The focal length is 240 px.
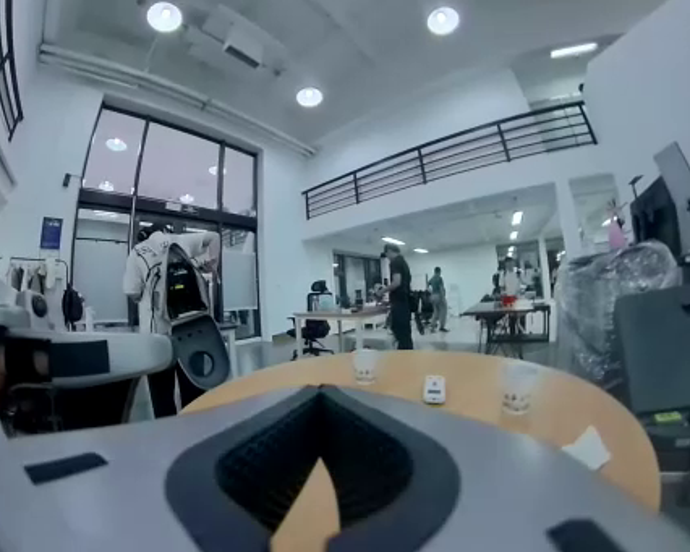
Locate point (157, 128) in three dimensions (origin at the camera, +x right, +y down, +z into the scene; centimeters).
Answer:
(-360.8, -291.2, 351.4)

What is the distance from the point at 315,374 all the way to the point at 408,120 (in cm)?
504.9

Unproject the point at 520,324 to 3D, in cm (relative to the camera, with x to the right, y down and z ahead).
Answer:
(287.1, 79.5, 356.7)

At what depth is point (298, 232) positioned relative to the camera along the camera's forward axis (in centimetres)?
577.6

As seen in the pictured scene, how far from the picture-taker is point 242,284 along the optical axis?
494.4 cm

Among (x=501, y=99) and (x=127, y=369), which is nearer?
(x=127, y=369)

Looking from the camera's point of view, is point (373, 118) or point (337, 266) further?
point (337, 266)

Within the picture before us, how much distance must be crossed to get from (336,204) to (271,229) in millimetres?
1557

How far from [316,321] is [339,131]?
4.590 m

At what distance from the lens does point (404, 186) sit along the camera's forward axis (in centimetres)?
438.4

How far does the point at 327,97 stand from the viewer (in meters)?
4.701

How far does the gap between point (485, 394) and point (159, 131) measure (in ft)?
19.198

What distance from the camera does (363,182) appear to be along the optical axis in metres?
4.932

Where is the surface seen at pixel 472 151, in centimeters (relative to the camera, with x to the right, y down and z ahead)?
(211.4, -200.9, 355.1)

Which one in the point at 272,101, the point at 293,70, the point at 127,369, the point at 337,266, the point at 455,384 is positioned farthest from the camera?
the point at 337,266

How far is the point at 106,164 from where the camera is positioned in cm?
281.9

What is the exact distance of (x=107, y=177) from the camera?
2860mm

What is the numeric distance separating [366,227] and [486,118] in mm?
3046

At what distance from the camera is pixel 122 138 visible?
117.80 inches

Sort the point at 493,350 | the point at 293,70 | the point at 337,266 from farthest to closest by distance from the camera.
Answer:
the point at 337,266 > the point at 293,70 > the point at 493,350

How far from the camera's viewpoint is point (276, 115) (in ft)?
16.138

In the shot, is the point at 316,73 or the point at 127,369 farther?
the point at 316,73

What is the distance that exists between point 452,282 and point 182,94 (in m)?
7.874
